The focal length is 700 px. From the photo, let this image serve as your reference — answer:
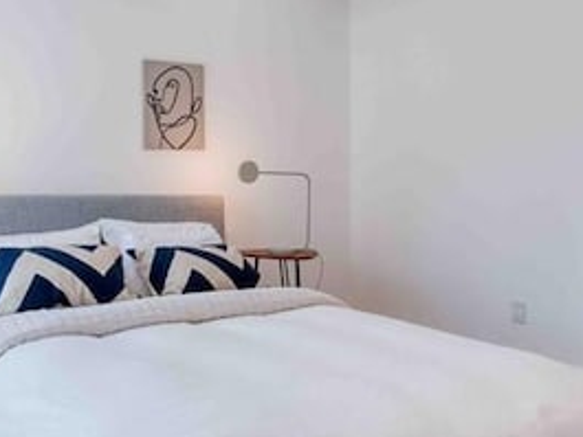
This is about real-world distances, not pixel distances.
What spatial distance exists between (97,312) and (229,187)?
192 centimetres

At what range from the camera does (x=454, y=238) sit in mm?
4226

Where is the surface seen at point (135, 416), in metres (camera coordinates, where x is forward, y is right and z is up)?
(1.50, -0.34, -0.42)

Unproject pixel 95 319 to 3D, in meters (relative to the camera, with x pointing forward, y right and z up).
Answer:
(2.23, -0.64, -0.32)

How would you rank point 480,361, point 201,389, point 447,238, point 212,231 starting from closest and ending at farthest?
point 201,389
point 480,361
point 212,231
point 447,238

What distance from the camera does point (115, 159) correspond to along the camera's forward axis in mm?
3596

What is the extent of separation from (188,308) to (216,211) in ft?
4.89

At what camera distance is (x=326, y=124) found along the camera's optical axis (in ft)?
15.0

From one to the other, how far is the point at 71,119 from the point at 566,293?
2.62 meters

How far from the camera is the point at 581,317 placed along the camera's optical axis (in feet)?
12.2

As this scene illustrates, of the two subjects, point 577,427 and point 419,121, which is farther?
point 419,121

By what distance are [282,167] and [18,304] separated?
222cm

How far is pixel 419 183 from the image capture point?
437cm

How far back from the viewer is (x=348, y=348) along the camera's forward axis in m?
2.12

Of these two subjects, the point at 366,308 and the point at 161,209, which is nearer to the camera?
the point at 161,209

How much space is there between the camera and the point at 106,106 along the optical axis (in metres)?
3.54

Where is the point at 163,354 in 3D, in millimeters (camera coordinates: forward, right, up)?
(1970, -365, -379)

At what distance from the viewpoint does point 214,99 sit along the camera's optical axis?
13.1 ft

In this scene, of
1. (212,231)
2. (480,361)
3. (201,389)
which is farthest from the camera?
(212,231)

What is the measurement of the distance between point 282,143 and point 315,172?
12.7 inches

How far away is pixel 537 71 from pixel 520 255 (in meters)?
0.97

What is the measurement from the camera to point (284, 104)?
171 inches

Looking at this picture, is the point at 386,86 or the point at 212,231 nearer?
the point at 212,231
